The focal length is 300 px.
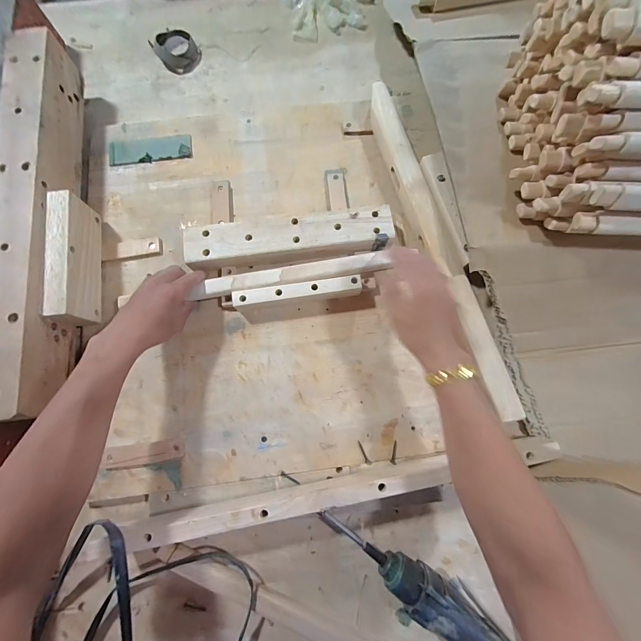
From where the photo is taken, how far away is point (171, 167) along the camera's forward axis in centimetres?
50.5

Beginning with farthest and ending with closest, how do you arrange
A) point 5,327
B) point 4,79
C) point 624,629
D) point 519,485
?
point 4,79
point 624,629
point 5,327
point 519,485

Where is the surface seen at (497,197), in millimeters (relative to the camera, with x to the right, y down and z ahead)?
(246, -171, 417)

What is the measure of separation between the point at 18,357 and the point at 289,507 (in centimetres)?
35.8

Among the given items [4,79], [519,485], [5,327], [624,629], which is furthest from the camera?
[4,79]

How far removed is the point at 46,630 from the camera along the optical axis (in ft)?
1.243

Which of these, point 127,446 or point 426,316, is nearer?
point 426,316

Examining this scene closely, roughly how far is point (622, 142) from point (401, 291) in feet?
0.808

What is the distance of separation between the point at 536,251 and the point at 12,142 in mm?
718

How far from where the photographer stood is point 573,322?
435 millimetres

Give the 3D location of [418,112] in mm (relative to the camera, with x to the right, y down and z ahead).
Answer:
(174, -371, 536)

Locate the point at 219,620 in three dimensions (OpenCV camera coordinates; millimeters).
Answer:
(-127, 378, 378)

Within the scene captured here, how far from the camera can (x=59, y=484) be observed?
10.31 inches

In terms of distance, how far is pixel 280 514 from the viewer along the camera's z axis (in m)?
0.350

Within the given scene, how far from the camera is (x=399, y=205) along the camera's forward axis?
489mm

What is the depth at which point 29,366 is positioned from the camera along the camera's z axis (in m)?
0.355

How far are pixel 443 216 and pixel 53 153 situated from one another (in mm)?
575

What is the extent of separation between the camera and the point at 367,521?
40.7 centimetres

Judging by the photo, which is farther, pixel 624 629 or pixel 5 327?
pixel 624 629

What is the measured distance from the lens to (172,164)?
0.506m

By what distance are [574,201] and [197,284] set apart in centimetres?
47.6

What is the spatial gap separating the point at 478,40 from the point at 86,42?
0.739 m

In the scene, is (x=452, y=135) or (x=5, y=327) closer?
(x=5, y=327)
